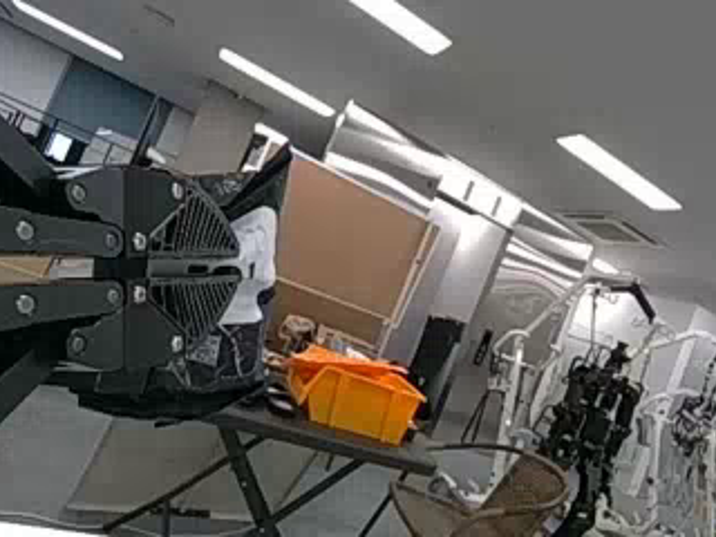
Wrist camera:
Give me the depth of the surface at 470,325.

That's 5.13 metres.

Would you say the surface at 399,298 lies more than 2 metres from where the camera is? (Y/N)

Y

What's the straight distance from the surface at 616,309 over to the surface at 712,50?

Best guess: 2.93 metres.

